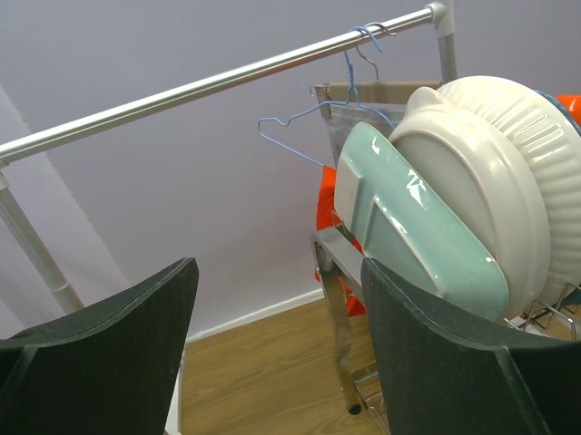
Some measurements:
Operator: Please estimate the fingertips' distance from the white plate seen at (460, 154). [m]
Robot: 0.160
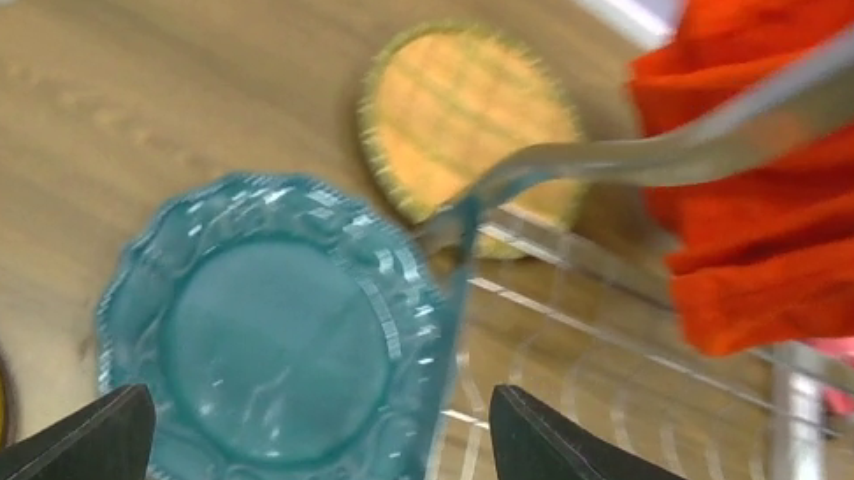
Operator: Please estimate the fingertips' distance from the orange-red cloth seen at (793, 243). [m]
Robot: 0.307
